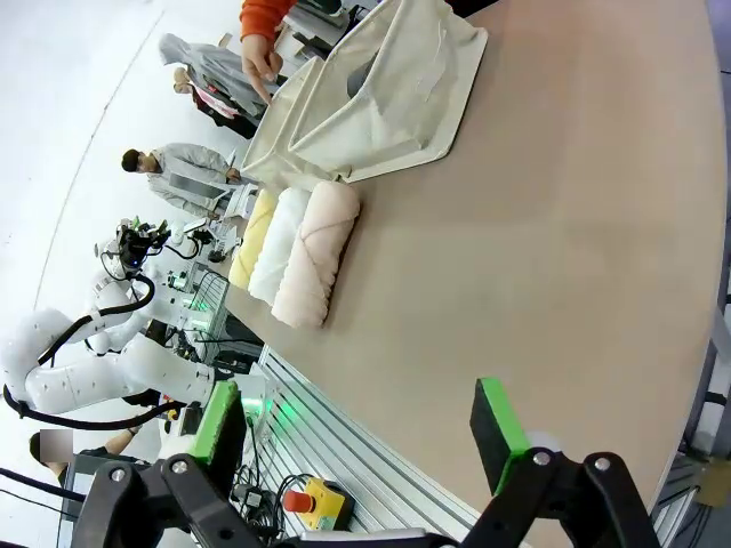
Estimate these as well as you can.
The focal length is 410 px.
the point at x=682, y=154 z-depth ... 0.223m
the point at x=680, y=284 vs the point at x=321, y=365 farther ... the point at x=321, y=365
the point at x=586, y=96 z-depth ... 0.313m
camera range to the point at x=361, y=232 ... 0.584m
